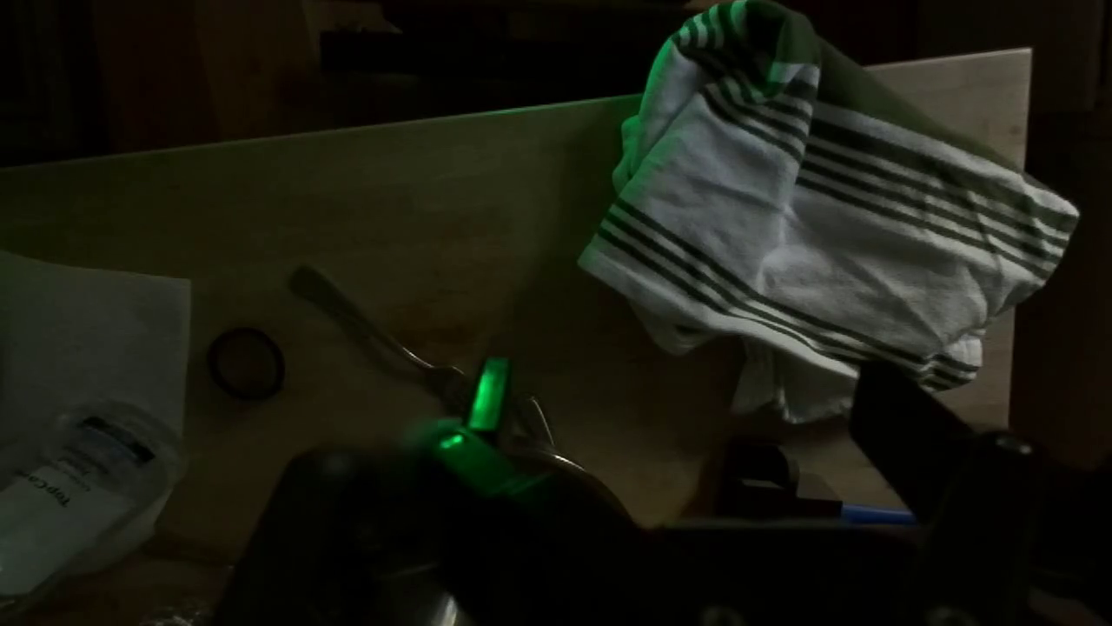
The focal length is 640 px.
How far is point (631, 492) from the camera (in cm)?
55.0
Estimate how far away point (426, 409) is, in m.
0.530
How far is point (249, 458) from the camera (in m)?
0.543
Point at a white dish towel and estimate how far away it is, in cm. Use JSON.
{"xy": [820, 231], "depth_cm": 46.5}
